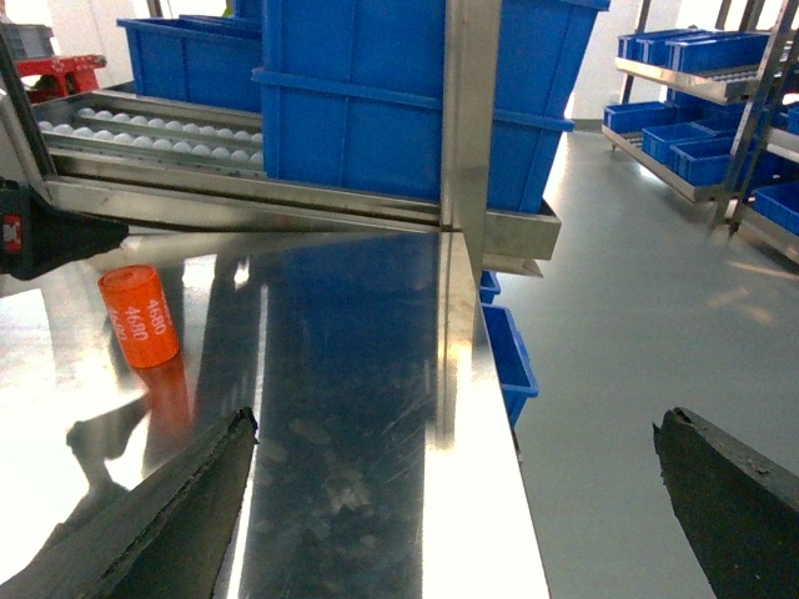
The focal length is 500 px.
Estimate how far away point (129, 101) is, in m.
1.118
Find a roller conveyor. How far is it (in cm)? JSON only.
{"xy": [151, 131], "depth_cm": 102.7}
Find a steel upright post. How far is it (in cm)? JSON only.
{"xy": [471, 112], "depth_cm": 65.8}
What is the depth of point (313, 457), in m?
0.366
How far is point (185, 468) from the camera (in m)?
0.081
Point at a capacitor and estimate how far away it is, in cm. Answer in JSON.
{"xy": [141, 316], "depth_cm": 42.8}
